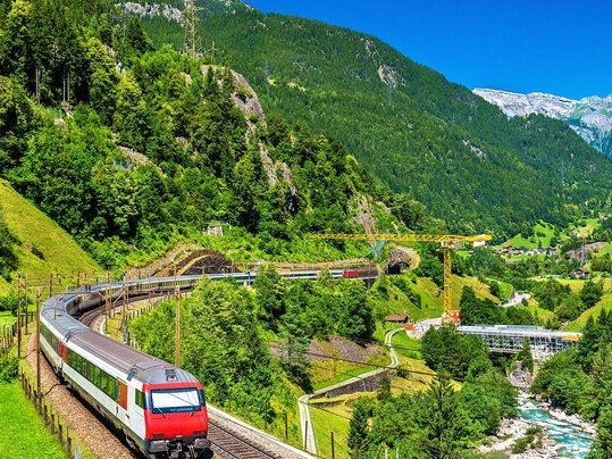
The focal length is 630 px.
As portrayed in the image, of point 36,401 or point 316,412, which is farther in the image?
point 316,412

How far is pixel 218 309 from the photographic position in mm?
66902

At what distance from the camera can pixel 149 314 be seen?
62911 mm

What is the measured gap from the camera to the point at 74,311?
56.6 m

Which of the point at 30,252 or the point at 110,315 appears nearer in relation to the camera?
the point at 110,315

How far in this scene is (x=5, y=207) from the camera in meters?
75.7

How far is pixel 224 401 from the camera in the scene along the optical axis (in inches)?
1869

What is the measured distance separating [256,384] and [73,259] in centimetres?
3258

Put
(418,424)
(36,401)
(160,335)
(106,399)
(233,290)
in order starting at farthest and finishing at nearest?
(233,290), (418,424), (160,335), (36,401), (106,399)

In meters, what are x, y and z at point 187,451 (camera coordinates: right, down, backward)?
(-4.74, 8.90, -25.02)

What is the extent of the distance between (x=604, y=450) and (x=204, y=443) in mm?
53530

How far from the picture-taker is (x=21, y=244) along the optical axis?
2818 inches

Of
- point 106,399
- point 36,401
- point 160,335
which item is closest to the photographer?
point 106,399

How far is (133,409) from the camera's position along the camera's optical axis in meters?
25.3

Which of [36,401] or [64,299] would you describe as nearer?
[36,401]

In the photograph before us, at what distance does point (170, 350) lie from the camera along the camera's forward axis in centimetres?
5019

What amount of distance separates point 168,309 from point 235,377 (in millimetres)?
14245

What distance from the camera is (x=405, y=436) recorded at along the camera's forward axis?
6343 centimetres

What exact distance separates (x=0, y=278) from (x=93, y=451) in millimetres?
43122

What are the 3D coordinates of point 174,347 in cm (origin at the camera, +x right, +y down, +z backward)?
(-1062, 947, -5036)

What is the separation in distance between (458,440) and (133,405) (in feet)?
153

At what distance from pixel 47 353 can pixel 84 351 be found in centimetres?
1272

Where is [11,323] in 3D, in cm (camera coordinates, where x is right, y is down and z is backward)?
(-2599, 828, -5493)
